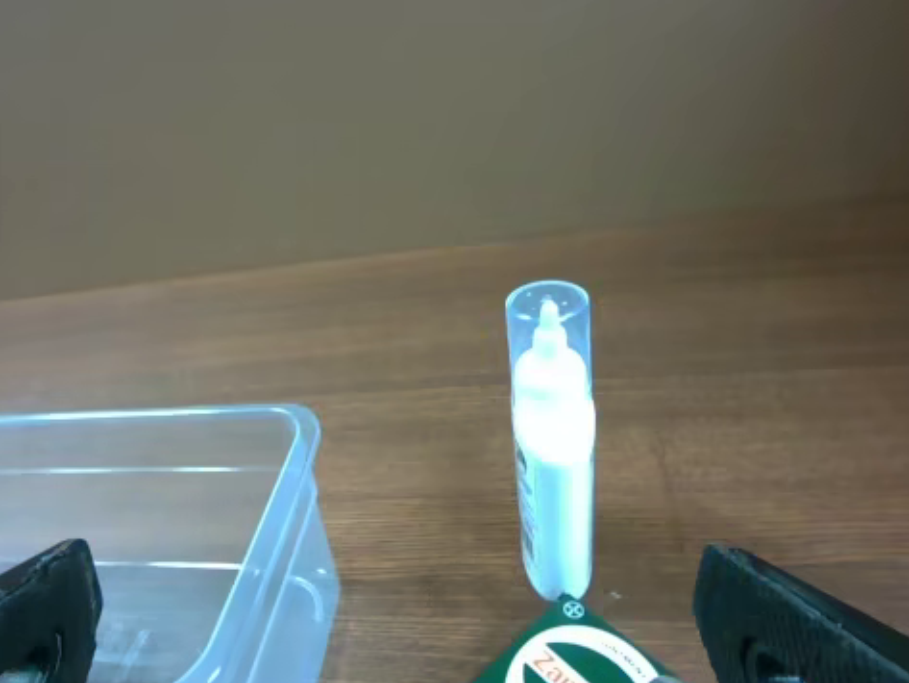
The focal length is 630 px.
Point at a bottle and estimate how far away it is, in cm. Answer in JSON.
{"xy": [554, 460], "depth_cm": 21.8}
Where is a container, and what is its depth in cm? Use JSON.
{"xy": [173, 483], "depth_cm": 29.8}
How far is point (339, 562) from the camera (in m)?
0.31
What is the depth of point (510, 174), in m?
0.56
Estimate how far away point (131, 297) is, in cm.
63.9
